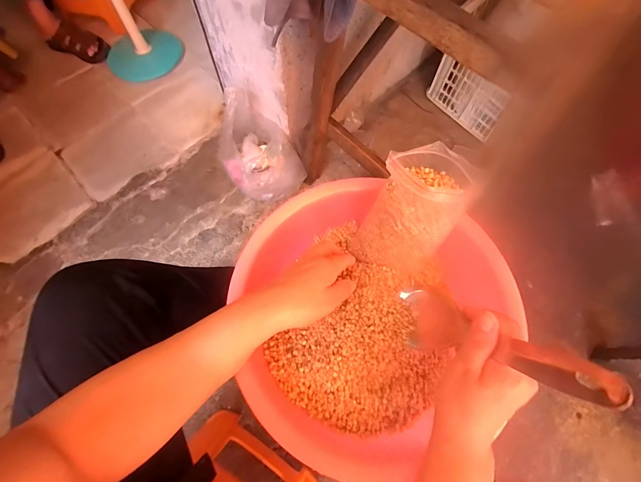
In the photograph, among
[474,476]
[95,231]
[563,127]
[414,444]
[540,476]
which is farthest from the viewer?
[563,127]

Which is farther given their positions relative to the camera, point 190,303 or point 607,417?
point 607,417

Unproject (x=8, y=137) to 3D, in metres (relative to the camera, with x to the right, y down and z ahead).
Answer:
(-0.961, -0.319, 0.934)

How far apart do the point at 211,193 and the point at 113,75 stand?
1.770ft

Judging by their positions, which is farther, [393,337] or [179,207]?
[179,207]

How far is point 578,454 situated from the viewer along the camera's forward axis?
724 millimetres

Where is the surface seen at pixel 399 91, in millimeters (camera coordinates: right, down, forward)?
(287, -540, 1100)

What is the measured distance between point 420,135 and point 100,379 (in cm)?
104.2

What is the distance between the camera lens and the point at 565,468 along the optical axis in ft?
2.349

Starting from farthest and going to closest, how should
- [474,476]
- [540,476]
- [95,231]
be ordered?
[95,231] > [540,476] > [474,476]

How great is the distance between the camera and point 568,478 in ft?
2.322

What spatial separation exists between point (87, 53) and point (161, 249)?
784mm

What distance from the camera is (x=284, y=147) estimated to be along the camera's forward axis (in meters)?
0.851

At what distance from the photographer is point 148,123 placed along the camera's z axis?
103.2 centimetres

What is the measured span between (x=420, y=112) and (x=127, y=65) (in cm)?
103.3

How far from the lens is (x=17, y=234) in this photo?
93.0 centimetres

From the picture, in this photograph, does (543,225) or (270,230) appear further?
(543,225)

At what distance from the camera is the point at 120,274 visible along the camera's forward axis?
1.320 ft

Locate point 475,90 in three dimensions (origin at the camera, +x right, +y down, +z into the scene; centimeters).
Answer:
(51.2, -49.8, 100.5)

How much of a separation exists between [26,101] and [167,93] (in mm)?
439

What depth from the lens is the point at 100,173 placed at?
0.931m

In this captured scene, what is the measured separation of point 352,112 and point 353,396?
86.4cm

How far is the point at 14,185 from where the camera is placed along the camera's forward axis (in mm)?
934
